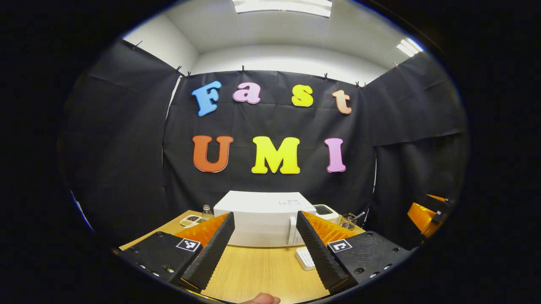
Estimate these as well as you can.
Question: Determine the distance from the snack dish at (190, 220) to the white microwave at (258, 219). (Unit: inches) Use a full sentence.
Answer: The Euclidean distance from the snack dish at (190, 220) to the white microwave at (258, 219) measures 18.4in.

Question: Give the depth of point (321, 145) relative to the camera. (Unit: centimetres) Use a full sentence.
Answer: The z-distance from the camera to point (321, 145) is 92.9cm.

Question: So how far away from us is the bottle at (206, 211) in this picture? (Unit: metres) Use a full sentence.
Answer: The camera is separated from the bottle at (206, 211) by 0.479m.

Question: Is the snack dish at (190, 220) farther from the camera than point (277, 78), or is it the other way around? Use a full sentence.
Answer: Between the snack dish at (190, 220) and point (277, 78), the object deeper in the scene is point (277, 78).

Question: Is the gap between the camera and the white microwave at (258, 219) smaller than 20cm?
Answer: Nope.

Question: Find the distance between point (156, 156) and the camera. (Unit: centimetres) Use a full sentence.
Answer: The distance between the lens and point (156, 156) is 69.4cm.

